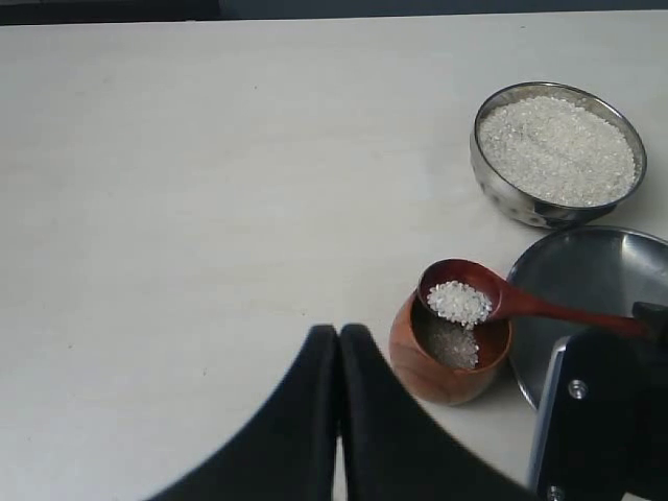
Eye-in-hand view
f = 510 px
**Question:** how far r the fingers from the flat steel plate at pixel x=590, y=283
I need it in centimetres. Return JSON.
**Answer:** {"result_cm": 36.6}

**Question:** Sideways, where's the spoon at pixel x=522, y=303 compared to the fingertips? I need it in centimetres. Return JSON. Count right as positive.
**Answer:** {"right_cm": 11.8}

